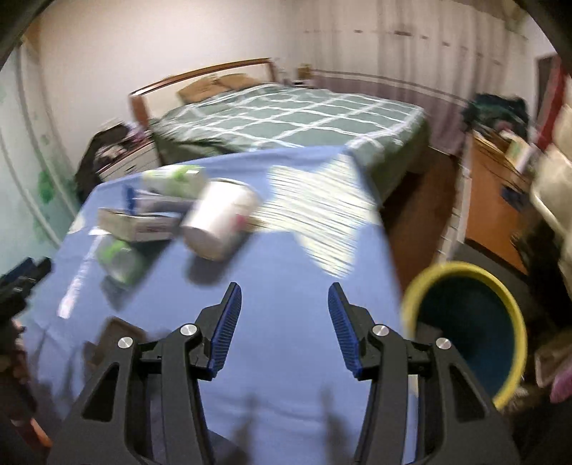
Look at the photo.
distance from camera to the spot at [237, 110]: 61.6 in
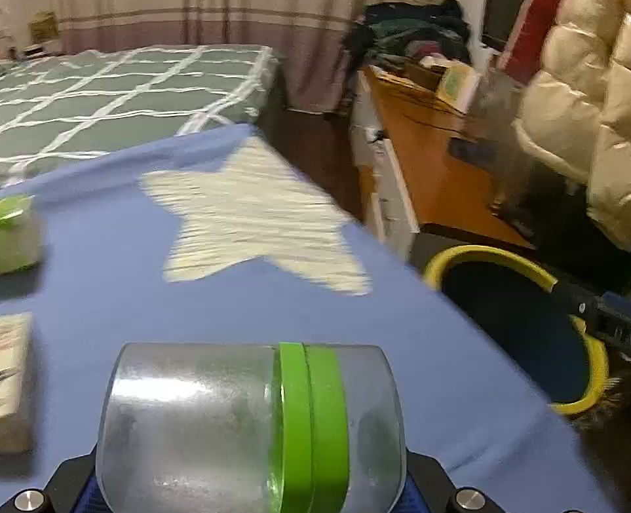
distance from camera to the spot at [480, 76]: 58.9 in
